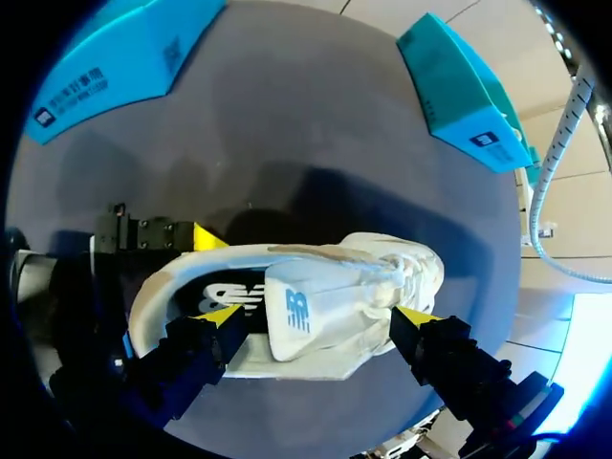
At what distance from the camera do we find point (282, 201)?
19.8cm

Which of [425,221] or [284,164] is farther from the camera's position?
[425,221]

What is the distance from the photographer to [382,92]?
256mm

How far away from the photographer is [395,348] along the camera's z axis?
0.798 ft

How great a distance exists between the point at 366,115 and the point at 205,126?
208 millimetres

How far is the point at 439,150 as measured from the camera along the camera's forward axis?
11.60 inches

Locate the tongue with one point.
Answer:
[298, 309]

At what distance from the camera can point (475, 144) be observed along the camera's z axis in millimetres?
286

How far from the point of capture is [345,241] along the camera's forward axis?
20.9cm

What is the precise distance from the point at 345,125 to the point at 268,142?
0.335 ft

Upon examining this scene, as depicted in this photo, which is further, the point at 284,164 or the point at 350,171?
the point at 350,171

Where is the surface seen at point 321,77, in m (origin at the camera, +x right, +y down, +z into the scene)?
(0.003, -0.220, 0.219)

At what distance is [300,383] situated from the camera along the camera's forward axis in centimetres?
19.5

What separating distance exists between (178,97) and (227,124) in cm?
8.8

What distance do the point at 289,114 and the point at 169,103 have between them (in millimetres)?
154

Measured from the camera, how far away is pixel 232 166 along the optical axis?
7.12 inches

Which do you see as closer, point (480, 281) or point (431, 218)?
point (431, 218)

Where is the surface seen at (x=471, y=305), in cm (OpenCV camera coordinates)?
(33.2, 15.3, 32.6)
